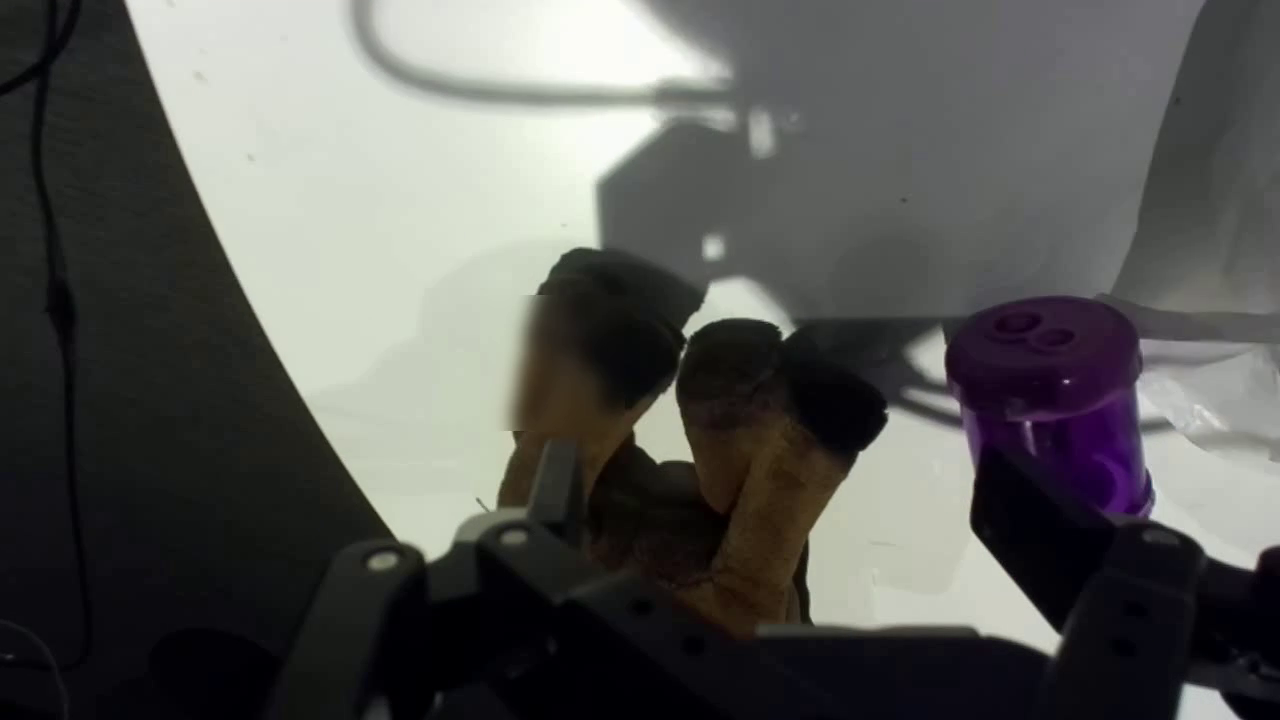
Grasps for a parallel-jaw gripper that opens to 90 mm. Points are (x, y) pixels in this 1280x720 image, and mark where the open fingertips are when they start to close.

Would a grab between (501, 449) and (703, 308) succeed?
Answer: Yes

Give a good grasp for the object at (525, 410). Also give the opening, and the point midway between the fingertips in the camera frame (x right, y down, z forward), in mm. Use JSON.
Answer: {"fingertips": [[570, 465], [621, 250]], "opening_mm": 78, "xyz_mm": [-15, 1, 221]}

